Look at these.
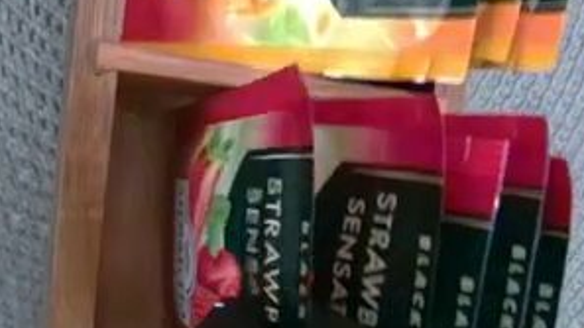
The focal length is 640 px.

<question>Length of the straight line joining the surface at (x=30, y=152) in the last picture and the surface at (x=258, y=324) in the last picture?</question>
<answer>Measured in 3D, the distance from the surface at (x=30, y=152) in the last picture to the surface at (x=258, y=324) in the last picture is 3.6 inches.</answer>
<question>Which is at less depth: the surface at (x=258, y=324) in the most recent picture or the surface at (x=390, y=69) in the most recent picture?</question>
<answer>Of the surface at (x=258, y=324) in the most recent picture and the surface at (x=390, y=69) in the most recent picture, nearest the camera position is the surface at (x=258, y=324) in the most recent picture.</answer>
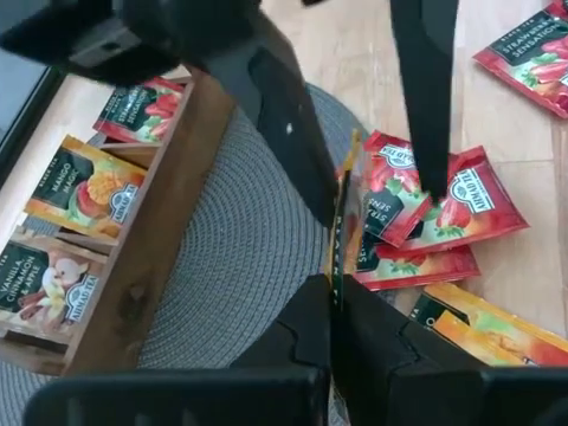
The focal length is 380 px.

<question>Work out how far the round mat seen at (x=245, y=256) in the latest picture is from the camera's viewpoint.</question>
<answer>The distance from the camera to the round mat seen at (x=245, y=256) in the latest picture is 10.3 inches.</answer>
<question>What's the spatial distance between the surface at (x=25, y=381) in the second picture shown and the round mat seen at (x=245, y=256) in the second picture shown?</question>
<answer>The real-world distance between the surface at (x=25, y=381) in the second picture shown and the round mat seen at (x=245, y=256) in the second picture shown is approximately 7.9 inches.</answer>
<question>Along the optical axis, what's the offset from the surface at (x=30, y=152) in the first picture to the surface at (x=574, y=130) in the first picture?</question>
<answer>Subtracting the depth of the surface at (x=30, y=152) in the first picture from that of the surface at (x=574, y=130) in the first picture gives 2.5 inches.</answer>
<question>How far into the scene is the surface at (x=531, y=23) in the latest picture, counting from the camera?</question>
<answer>The surface at (x=531, y=23) in the latest picture is at a depth of 9.8 inches.</answer>
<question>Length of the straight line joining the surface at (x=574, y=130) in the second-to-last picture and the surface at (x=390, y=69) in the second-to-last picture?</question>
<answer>Measured in 3D, the distance from the surface at (x=574, y=130) in the second-to-last picture to the surface at (x=390, y=69) in the second-to-last picture is 4.4 inches.</answer>
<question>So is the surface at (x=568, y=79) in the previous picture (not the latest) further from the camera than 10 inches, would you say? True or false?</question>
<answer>False</answer>
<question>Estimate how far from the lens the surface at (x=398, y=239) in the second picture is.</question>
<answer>From the lens, the surface at (x=398, y=239) in the second picture is about 7.9 inches away.</answer>
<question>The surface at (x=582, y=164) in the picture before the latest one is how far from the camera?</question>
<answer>The camera sees the surface at (x=582, y=164) in the picture before the latest one at a depth of 8.6 inches.</answer>
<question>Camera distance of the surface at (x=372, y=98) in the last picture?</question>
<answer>The distance between the camera and the surface at (x=372, y=98) in the last picture comes out to 11.0 inches.</answer>
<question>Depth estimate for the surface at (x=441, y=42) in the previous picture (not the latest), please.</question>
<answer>The camera sees the surface at (x=441, y=42) in the previous picture (not the latest) at a depth of 5.2 inches.</answer>
